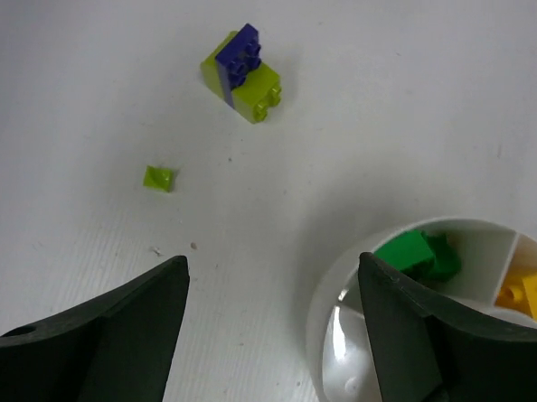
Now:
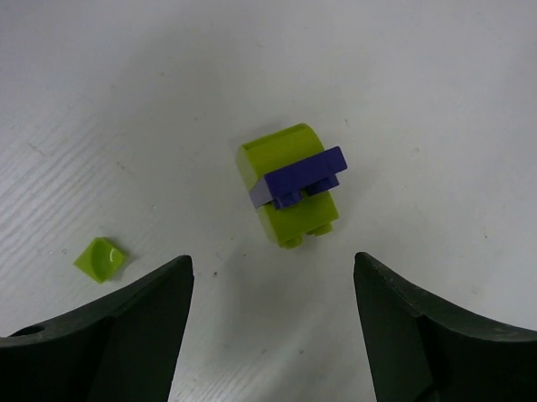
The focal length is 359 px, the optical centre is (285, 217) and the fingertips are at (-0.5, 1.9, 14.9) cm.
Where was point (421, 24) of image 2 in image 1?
out of view
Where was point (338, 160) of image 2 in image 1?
[251, 31]
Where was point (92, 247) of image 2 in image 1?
[149, 171]
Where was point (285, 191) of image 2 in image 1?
[229, 61]
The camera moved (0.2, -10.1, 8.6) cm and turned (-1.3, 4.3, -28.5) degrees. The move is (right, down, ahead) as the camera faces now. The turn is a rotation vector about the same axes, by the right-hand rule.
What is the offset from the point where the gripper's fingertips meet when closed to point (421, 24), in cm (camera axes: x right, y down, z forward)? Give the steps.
Same point in image 1: out of view, so can't triangulate
Depth by eye ~ 21.2 cm
Right of the camera ~ 8.1 cm
Down from the camera ~ -11.6 cm
Offset = (right, down, depth) - fingertips = (8.1, -11.6, 21.2) - (-0.5, 1.9, 14.9) = (8.6, -13.5, 6.3) cm
Between the fingers? no
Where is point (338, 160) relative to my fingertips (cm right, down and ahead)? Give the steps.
Same point in image 1: (251, 31)
Lens distortion: small
Without the rotation = (251, 31) rotated by (1.3, -4.3, 28.5) degrees = (321, 21)
Disparity in y = 21 - 160 = -139 px
Pixels from centre = 21 - 217 = -196 px
Depth = (focal length * move down - pixels from centre * move ahead) / disparity = (359 * (-10.1) - (-196) * 8.6) / (-139) = (-3625.9 - (-1685.6)) / (-139) = -1940.3 / (-139) = 14.0 cm
Right of the camera = (x - centre x) * depth / focal length = (338 - 285) * 14.0 / 359 = 2.1 cm
Down from the camera = (y - centre y) * depth / focal length = (160 - 217) * 14.0 / 359 = -2.2 cm
Offset = (right, down, depth) - fingertips = (2.1, -2.2, 14.0) - (-0.5, 1.9, 14.9) = (2.6, -4.1, -0.9) cm
Between the fingers? no
